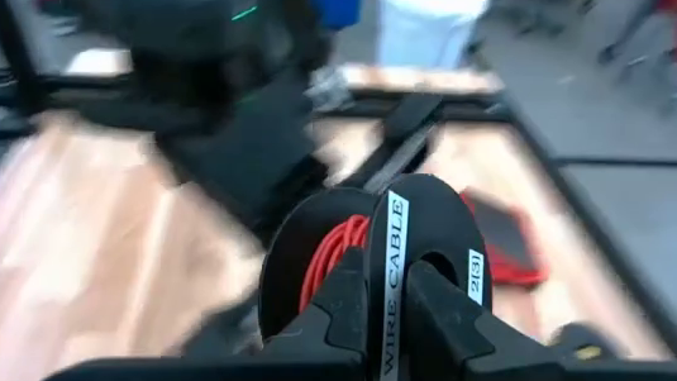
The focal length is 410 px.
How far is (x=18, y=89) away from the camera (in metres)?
0.554

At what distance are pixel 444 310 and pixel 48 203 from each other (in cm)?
52.0

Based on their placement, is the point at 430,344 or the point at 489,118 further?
the point at 489,118

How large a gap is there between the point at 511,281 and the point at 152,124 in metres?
0.393

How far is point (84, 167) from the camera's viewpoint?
50.8cm

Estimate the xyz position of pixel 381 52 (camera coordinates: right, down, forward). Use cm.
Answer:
(18.8, -59.9, 179.2)

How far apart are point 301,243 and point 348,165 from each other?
44.1 centimetres

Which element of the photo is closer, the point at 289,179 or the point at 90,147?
the point at 289,179

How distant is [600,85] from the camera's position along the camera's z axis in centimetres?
270.9

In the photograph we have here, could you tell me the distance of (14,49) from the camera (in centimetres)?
52.2

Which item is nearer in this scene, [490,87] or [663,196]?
[490,87]

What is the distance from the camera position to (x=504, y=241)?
18.00 inches

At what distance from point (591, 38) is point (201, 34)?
398.3 centimetres

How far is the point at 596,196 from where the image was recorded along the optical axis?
1856 mm

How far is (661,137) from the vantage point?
231.2cm

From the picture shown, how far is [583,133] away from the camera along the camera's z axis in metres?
2.248

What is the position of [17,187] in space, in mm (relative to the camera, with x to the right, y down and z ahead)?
(-369, -3, 471)

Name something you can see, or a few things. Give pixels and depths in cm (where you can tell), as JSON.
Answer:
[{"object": "red cord", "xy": [328, 253]}, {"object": "small black reel", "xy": [373, 244], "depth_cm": 9.4}]
